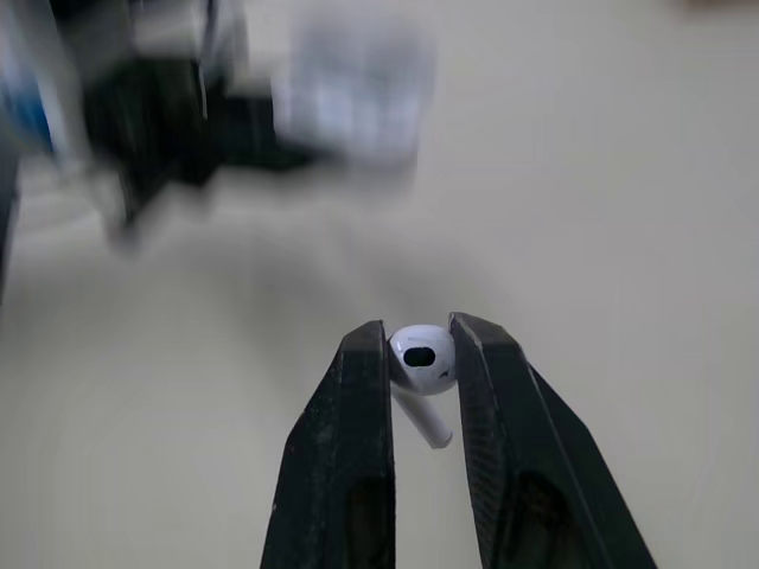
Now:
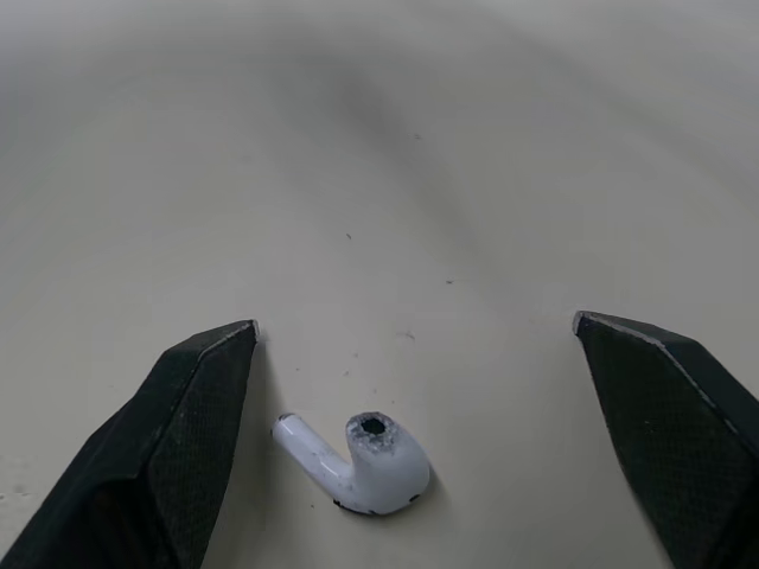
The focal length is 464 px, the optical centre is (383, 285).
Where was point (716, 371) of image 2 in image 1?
on the gripper
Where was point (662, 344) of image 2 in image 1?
on the gripper
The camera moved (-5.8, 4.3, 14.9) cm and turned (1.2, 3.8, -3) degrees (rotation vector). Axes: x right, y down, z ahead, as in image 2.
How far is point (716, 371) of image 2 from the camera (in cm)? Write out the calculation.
Match in image 1: it moves with the camera, so can't triangulate
Depth ≈ 6.8 cm
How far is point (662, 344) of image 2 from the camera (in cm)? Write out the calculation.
Match in image 1: it moves with the camera, so can't triangulate
Depth ≈ 7.3 cm
